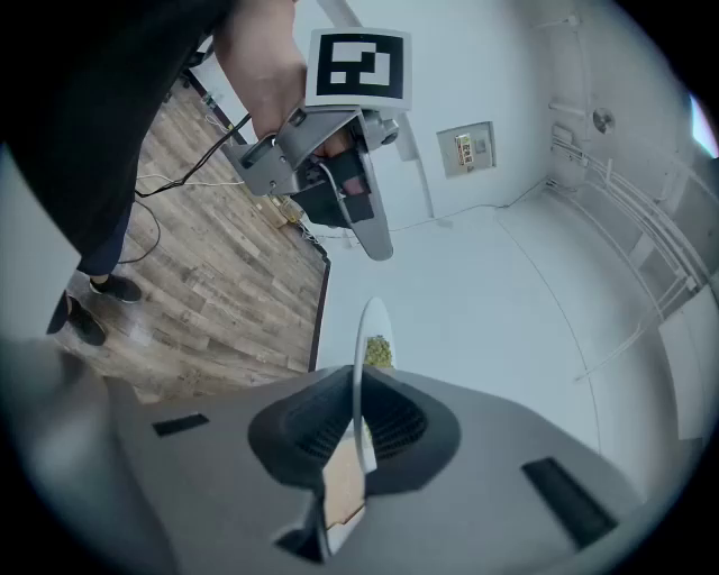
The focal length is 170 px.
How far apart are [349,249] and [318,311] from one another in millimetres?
856

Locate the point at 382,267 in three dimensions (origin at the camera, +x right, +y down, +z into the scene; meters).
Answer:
(0.227, -0.171, 1.696)

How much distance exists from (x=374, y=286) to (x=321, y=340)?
0.711m

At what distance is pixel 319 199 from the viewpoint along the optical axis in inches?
6.71

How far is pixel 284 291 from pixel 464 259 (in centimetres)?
159.8

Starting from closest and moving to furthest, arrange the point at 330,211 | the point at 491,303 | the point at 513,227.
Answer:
the point at 330,211 → the point at 491,303 → the point at 513,227

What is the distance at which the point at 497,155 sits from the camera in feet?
3.523

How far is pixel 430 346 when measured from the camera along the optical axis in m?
1.109

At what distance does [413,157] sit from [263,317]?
5.906 feet

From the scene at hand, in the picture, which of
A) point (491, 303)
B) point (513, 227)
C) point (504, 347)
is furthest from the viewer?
point (513, 227)

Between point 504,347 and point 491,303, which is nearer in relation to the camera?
point 504,347

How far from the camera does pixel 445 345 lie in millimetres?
1068

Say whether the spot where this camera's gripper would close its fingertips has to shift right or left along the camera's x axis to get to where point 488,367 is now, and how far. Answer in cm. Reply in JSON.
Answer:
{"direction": "right", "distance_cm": 81.8}

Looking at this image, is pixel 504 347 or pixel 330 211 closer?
pixel 330 211

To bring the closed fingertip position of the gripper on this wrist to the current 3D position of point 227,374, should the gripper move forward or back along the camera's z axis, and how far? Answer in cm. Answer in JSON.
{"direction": "forward", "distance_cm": 66.0}

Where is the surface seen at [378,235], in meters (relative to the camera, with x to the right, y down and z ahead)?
(0.017, -0.047, 0.157)

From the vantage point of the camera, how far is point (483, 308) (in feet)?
3.533

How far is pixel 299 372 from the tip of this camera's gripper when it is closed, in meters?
1.450

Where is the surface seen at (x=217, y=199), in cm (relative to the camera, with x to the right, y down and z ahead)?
(-102.9, -61.8, 93.2)

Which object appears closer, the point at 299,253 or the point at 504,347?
the point at 504,347

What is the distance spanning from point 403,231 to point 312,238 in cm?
105.3

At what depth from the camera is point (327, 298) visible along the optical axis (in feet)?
5.884

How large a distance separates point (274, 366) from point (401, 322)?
3.338 feet

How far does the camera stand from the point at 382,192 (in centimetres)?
152.6

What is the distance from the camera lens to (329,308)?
1697 millimetres

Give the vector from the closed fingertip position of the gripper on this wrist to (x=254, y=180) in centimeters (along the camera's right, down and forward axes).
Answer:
(-8.6, -14.5, 1.5)

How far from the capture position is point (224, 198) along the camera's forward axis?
0.984 m
